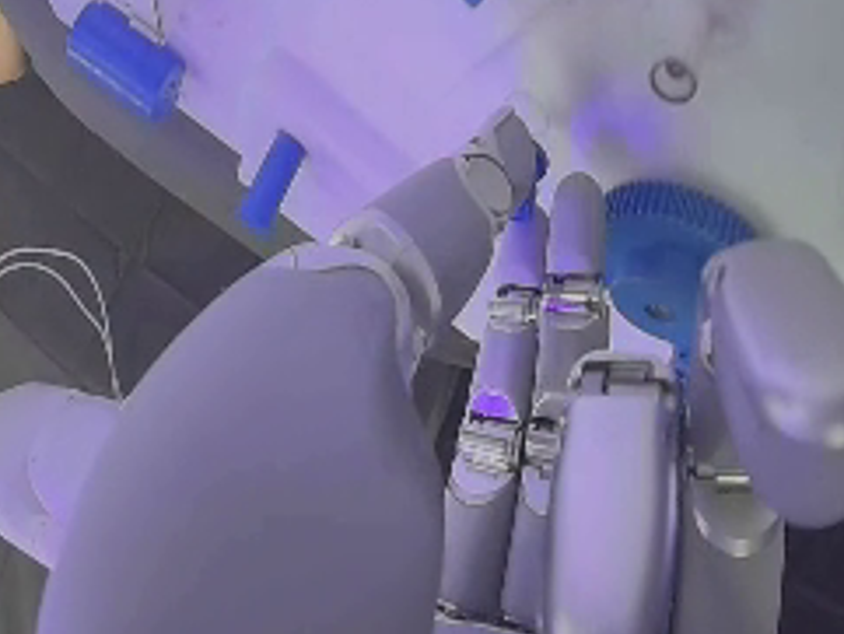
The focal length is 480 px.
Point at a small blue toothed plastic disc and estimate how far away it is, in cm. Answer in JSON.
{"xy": [667, 250], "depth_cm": 11.1}
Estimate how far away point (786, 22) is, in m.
0.062
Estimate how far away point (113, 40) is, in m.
0.207
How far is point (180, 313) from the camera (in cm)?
117.5
